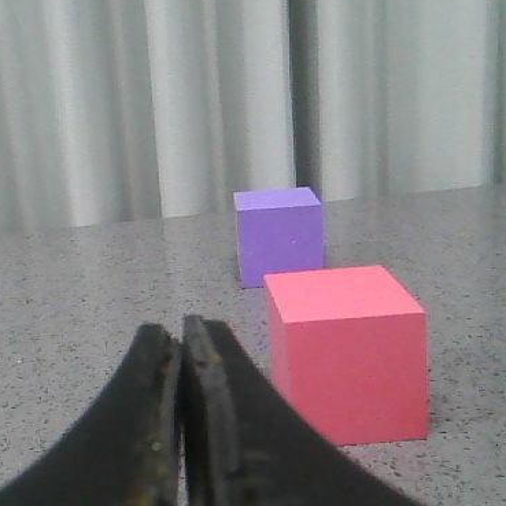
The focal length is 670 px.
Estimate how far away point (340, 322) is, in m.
0.284
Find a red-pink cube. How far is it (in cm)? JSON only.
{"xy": [347, 327], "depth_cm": 28.4}
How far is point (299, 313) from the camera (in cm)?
29.1
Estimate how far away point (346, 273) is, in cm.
33.3
